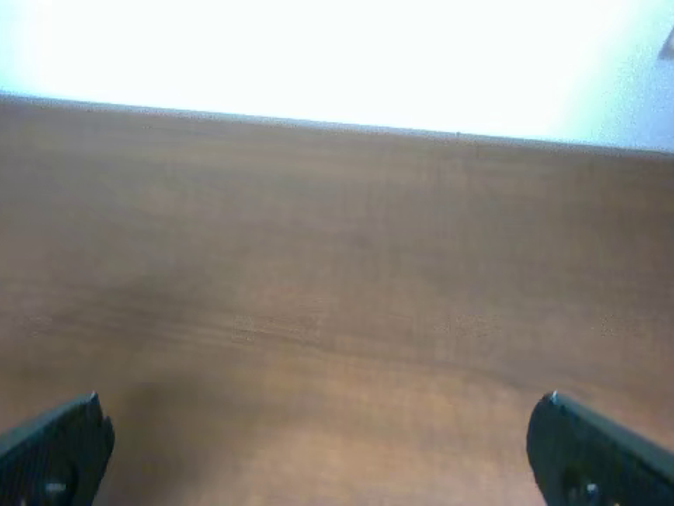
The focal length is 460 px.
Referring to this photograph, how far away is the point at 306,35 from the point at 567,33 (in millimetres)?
336

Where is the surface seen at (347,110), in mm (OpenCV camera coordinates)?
(15, -213, 680)

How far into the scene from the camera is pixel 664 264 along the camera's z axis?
49.7 centimetres

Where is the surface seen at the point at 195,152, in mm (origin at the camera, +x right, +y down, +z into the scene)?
(-194, -137, 615)

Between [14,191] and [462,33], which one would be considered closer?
[14,191]

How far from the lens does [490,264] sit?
483 millimetres

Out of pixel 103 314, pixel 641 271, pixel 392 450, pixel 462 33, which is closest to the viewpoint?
pixel 392 450

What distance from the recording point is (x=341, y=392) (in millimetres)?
366

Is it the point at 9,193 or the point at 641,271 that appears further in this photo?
the point at 9,193

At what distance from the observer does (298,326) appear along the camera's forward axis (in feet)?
1.346

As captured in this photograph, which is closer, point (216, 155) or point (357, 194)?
point (357, 194)

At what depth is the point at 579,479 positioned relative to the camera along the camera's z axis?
81mm

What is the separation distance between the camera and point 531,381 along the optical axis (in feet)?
1.256

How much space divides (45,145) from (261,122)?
0.998 ft

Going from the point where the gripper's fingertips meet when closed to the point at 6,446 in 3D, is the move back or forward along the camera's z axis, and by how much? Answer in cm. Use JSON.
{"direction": "back", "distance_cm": 2.8}

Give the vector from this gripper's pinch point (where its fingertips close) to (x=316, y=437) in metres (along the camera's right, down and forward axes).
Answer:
(-0.011, 0.103, 0.243)

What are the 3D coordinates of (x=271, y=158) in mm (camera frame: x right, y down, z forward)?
(-89, -128, 614)

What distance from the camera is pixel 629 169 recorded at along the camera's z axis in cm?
63.6

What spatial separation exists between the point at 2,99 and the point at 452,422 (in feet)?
2.688

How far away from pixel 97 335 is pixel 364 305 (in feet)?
0.792

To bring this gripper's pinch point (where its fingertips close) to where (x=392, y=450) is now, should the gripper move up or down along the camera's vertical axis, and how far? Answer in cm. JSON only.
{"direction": "down", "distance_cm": 11.0}

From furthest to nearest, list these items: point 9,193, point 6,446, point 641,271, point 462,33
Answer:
point 462,33
point 9,193
point 641,271
point 6,446

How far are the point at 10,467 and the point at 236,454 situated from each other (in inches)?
11.21

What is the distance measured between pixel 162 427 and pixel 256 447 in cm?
7.3

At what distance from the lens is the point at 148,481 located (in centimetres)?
30.8

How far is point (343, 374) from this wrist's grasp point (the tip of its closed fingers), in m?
0.291

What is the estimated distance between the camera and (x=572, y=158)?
65.1 cm
